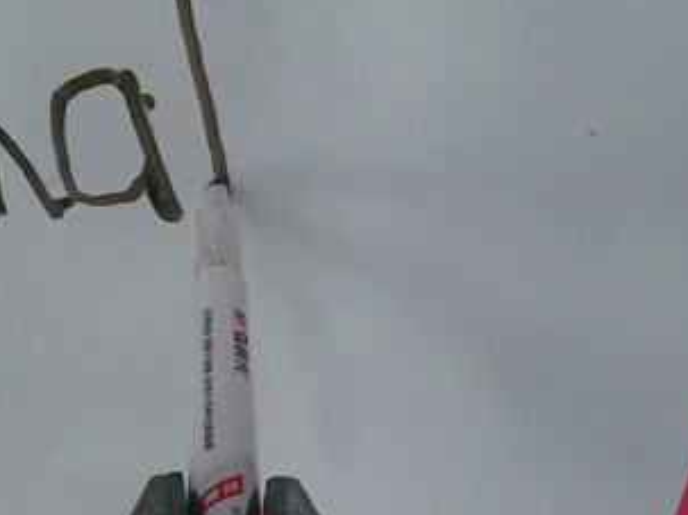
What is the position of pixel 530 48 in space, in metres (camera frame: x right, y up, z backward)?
(0.032, 0.036, -0.182)

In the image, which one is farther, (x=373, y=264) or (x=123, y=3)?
(x=373, y=264)

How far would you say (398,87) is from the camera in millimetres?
186

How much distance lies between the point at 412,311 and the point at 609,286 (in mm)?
42

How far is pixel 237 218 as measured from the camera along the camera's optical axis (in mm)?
206

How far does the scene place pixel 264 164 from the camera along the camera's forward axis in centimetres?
19.7

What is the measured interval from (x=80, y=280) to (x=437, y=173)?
3.21 inches

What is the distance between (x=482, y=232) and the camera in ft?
0.681

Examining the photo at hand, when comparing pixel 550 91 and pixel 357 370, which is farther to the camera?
pixel 357 370

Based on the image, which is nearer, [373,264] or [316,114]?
[316,114]

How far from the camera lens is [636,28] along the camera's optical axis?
0.179 meters

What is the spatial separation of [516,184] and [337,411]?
0.249 feet

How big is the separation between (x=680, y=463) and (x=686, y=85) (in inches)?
4.26

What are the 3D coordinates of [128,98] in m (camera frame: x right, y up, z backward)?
(-0.041, 0.030, -0.188)

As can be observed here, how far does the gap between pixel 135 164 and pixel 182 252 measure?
0.024 meters

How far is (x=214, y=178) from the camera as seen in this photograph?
199 millimetres

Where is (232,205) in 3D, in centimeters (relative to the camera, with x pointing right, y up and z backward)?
(-2.2, 1.0, -19.3)

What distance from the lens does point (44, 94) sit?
0.187 metres

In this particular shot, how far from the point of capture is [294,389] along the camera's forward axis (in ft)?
0.778

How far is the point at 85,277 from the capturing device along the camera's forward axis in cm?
21.6
